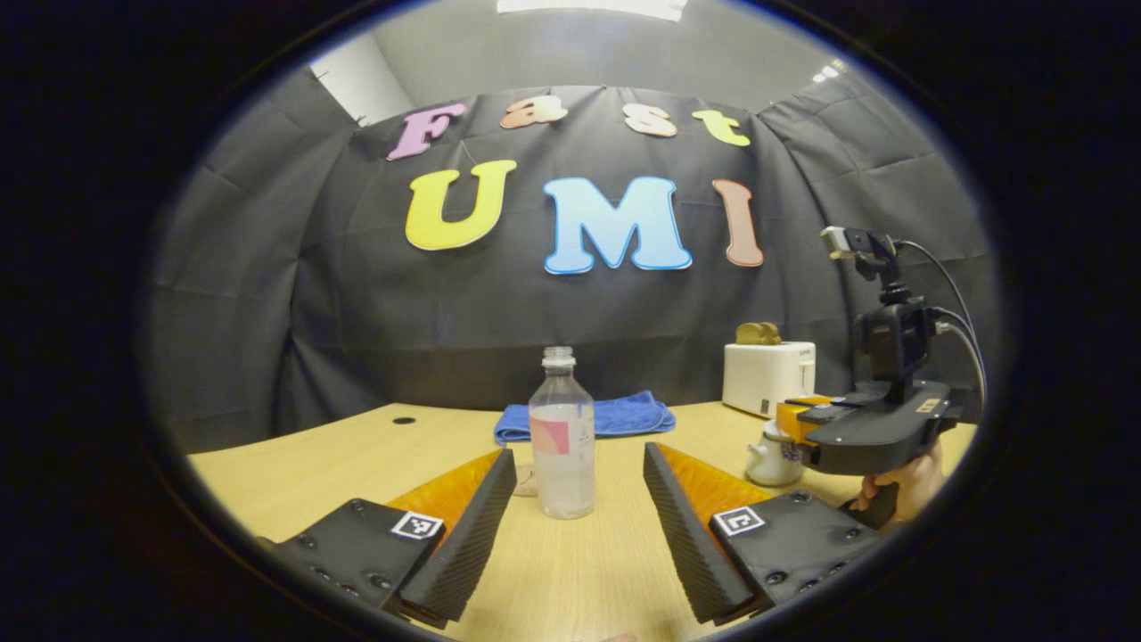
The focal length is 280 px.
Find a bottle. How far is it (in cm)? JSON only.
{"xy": [560, 408], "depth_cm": 24.5}
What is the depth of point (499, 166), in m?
0.702
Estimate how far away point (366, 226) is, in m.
0.696
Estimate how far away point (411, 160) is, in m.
0.711
